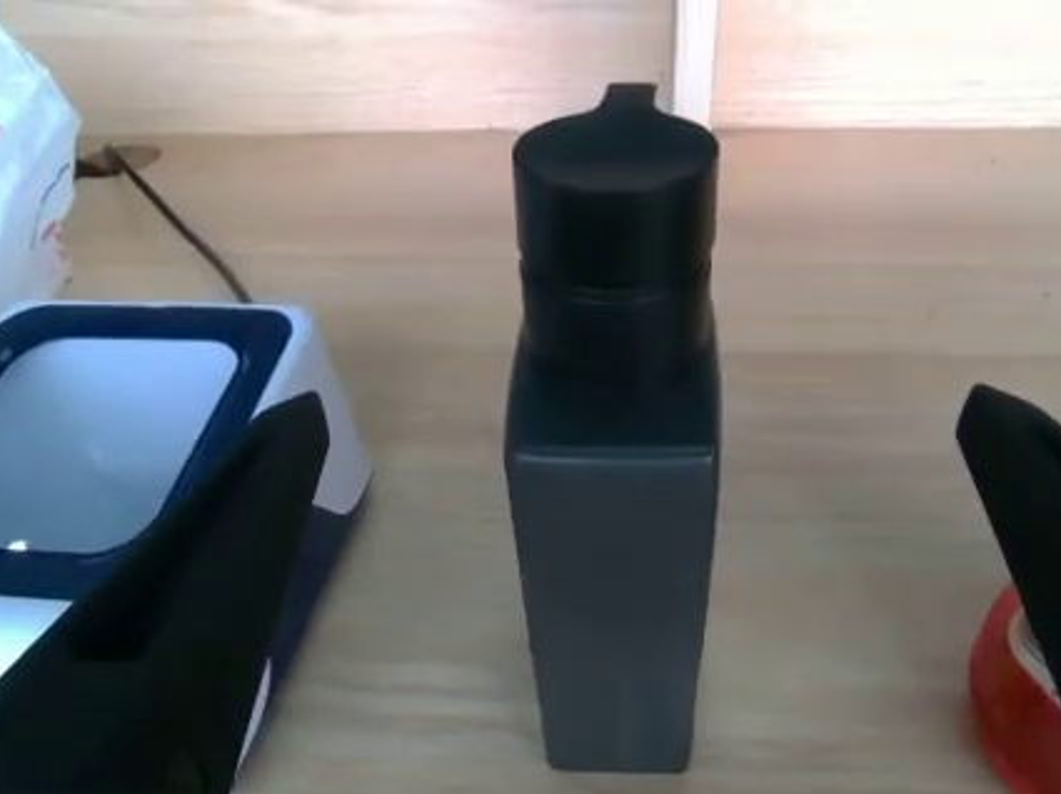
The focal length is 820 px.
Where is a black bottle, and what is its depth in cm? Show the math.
Pixel: (610, 445)
Opposite edges: (508, 425), (718, 431)
Span in the image = sqrt((718 - 508)**2 + (431 - 425)**2) = 210 px
Real span ~ 3.1 cm
Depth = focal length * real span / span in the image = 820 * 3.1 / 210 = 12.1 cm
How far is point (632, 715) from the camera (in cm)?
16.6
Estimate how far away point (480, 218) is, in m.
0.39
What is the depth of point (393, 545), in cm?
24.1
